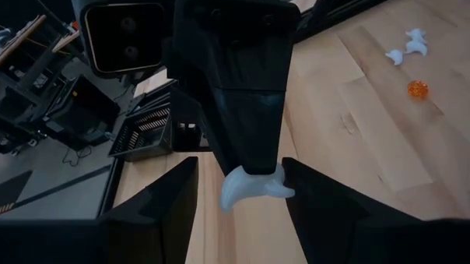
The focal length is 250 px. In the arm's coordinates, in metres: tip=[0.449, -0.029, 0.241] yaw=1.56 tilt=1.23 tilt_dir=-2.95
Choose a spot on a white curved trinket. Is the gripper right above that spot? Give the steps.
White curved trinket: at (256, 190)
Going straight down, the gripper lands at: (246, 169)
Gap right in the picture ≈ 0.006 m
Gap up in the picture ≈ -0.016 m
Picture right, in the arm's axes = (cos(yaw), sin(yaw)) = (cos(1.56), sin(1.56)) = (0.011, 1.000)
Picture up, in the arm's axes = (-sin(yaw), cos(yaw)) = (-1.000, 0.011)
Move = gap right × picture right + gap up × picture up = 0.006 × (0.011, 1.000) + (-0.016) × (-1.000, 0.011) = (0.016, 0.006) m
New position = tip + move = (0.449, -0.029) + (0.016, 0.006) = (0.465, -0.023) m
Distance to move = √(0.016² + 0.006²) = 0.017 m
Lined up (within 0.02 m)? 0.017 < 0.02, so yes
